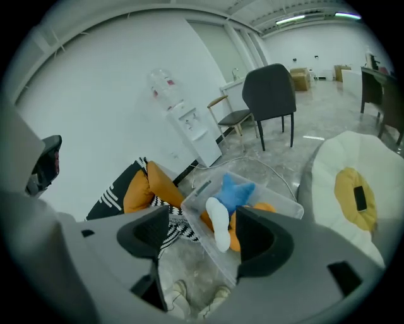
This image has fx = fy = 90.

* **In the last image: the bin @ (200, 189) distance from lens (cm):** 71.8
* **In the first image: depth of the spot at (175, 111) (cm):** 87.6
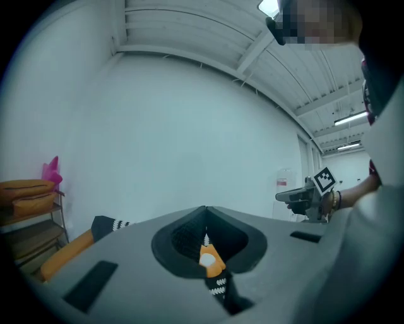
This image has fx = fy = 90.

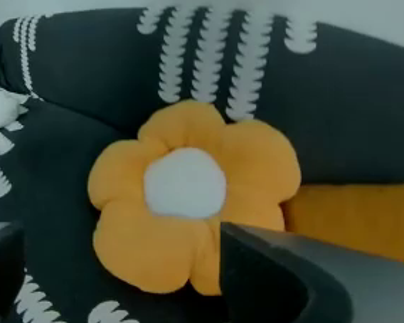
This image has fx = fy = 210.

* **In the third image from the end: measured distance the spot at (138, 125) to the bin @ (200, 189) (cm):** 97.1
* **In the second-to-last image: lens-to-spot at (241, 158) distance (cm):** 108.3
